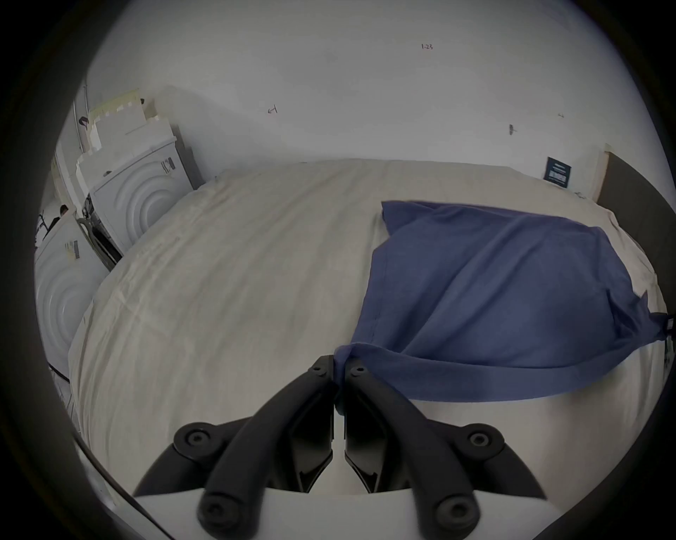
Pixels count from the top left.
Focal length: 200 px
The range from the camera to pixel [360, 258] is 26.2 cm.
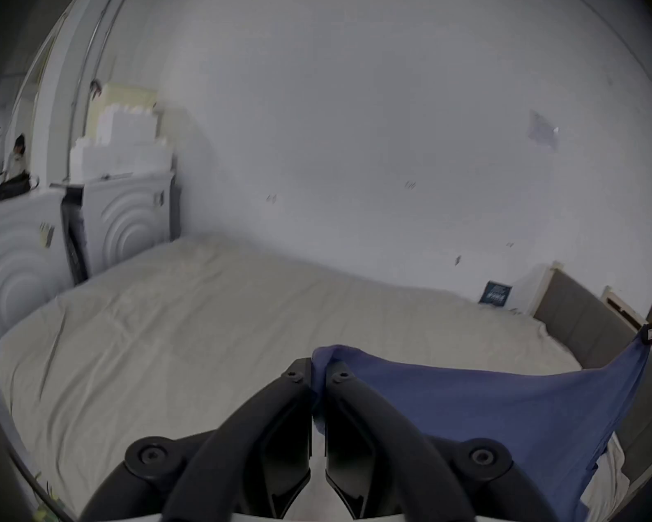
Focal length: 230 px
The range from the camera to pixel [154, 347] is 43.8 cm.
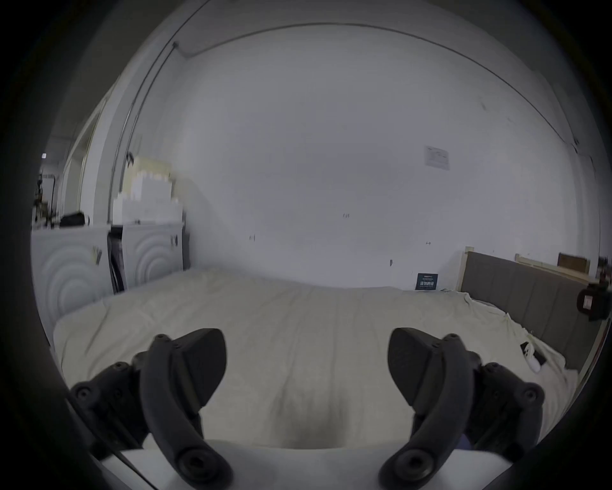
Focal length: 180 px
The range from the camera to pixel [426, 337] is 6.9 cm.
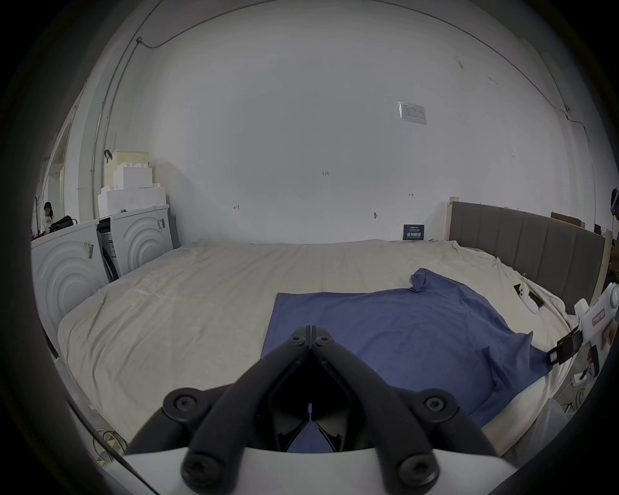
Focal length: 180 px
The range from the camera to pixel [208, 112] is 102.6 cm.
